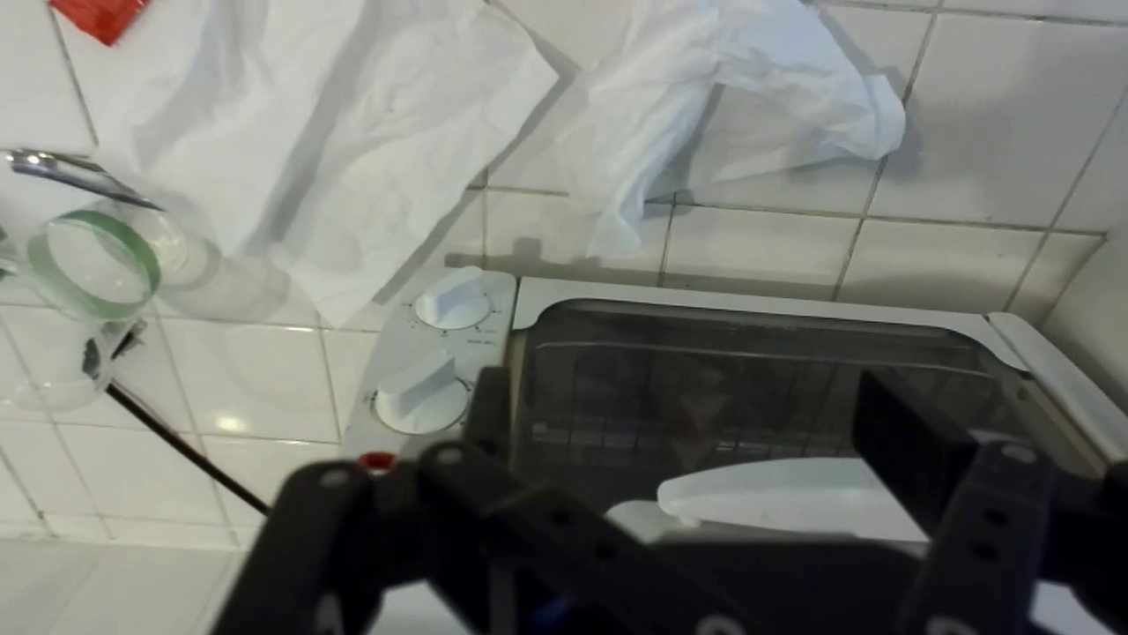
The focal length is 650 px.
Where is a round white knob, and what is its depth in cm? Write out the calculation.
Position in the image: (452, 305)
Edge pixels: (420, 320), (482, 288)
Apparent size = √((482 − 420)² + (320 − 288)²) = 70 px
Real size ≈ 4.0 cm
Distance from the camera = focal length × real size / apparent size = 650 × 4.0 / 70 = 37.1 cm
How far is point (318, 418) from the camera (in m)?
0.486
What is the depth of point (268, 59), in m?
0.338
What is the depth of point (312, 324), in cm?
43.8
